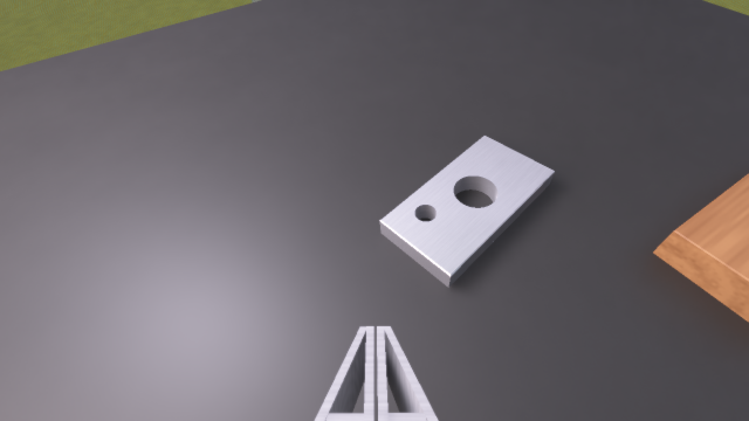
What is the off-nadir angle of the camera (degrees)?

39

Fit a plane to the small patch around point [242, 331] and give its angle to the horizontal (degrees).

0

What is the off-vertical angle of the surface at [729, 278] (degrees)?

0

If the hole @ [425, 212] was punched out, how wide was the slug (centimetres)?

1.1

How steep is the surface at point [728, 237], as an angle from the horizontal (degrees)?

0

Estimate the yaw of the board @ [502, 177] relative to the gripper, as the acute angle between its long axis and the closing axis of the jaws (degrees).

43

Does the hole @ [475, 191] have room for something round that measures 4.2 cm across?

Nope

